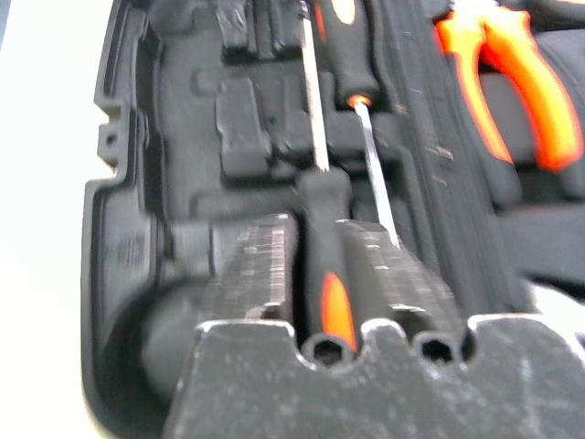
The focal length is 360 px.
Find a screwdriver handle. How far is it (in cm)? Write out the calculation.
Location: (356, 72)
Endpoints: (328, 55), (369, 48)
Size in the image = sqrt((369 - 328)^2 + (55 - 48)^2) = 42 px
Physical size: about 2.0 cm
Distance from the camera = focal length * physical size / size in the image = 360 * 2.0 / 42 = 17.1 cm
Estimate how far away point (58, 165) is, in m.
0.181
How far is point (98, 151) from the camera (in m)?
0.151
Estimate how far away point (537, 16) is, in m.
0.183
